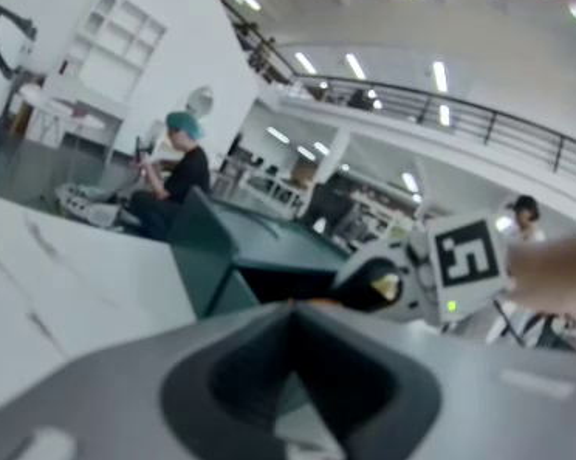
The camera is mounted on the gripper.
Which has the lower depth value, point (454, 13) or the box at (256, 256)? The box at (256, 256)
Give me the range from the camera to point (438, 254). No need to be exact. 20 cm
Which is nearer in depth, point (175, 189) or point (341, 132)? Point (175, 189)
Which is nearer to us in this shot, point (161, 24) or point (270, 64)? Point (161, 24)
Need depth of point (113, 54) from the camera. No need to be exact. 189 cm
